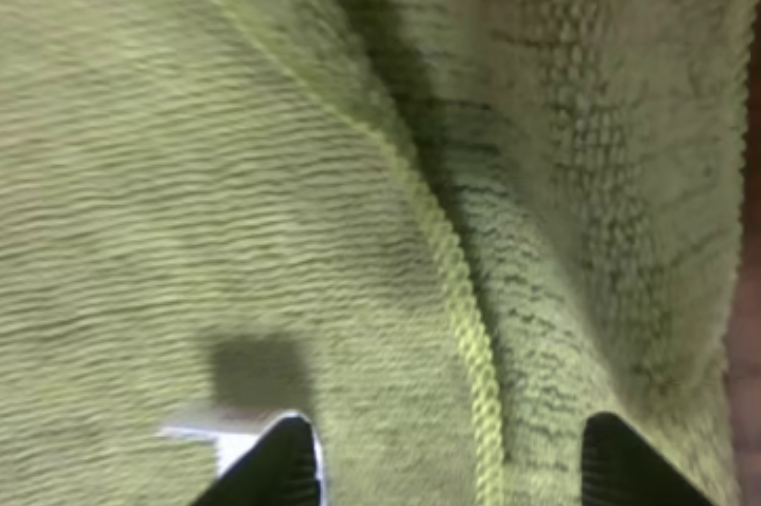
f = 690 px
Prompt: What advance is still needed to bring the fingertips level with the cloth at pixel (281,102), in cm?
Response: 4.3 centimeters

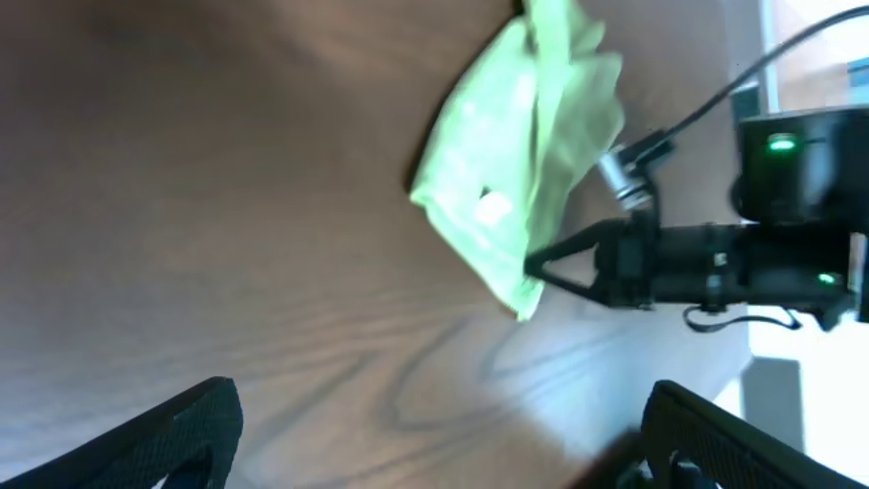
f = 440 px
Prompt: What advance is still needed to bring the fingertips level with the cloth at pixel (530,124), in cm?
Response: 31.8 centimeters

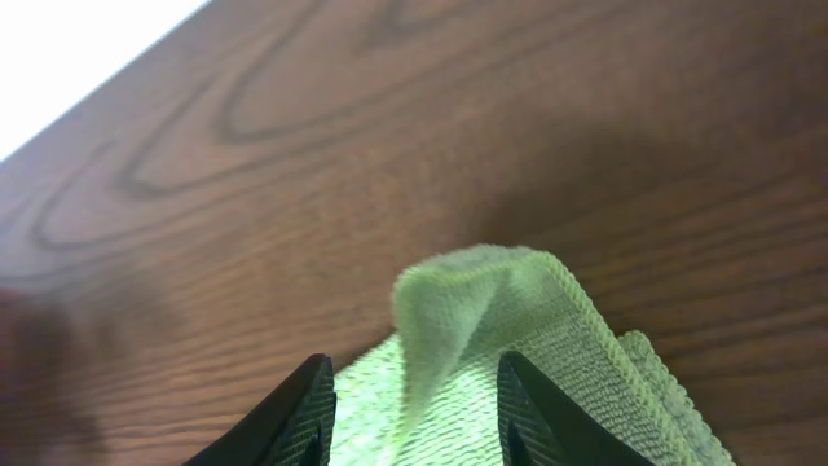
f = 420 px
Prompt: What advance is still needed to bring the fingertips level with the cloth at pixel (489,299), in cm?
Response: 4.1 centimeters

